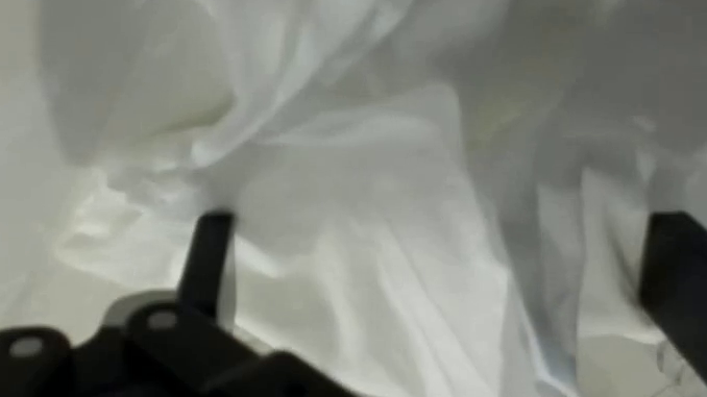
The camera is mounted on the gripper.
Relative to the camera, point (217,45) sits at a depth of 14 cm.
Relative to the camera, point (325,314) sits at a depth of 18 cm.
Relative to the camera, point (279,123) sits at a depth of 15 cm.
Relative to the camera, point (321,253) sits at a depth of 17 cm.
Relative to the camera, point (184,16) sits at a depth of 14 cm.
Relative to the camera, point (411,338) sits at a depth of 18 cm.
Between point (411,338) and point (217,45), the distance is 8 cm.
